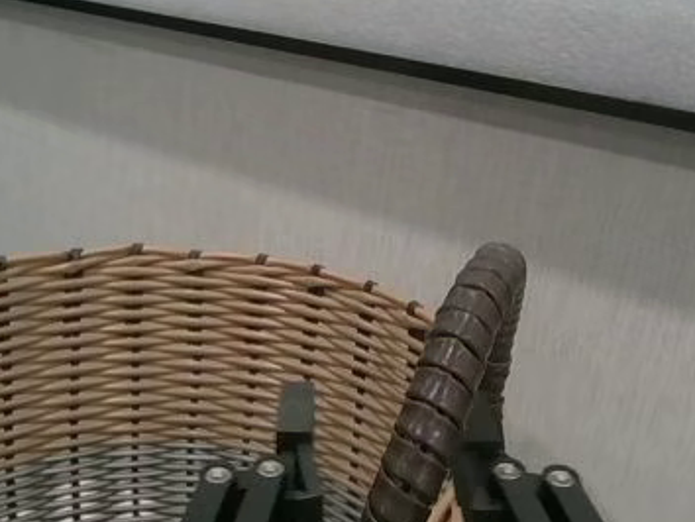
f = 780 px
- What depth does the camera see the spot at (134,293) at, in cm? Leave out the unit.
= 45.7
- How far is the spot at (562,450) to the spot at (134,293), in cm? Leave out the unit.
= 32.4
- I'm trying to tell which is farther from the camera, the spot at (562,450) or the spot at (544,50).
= spot at (562,450)
